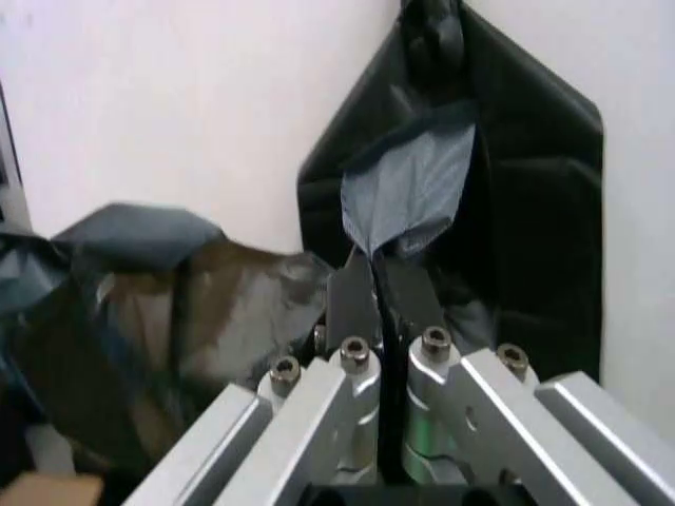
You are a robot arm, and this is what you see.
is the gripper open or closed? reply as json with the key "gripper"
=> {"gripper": "closed"}
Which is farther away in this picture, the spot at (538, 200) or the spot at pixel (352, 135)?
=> The spot at pixel (352, 135).
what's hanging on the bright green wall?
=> the wall is whitish, not green; something black hangs there
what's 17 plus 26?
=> 43
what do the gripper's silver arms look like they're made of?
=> metal, probably aluminum
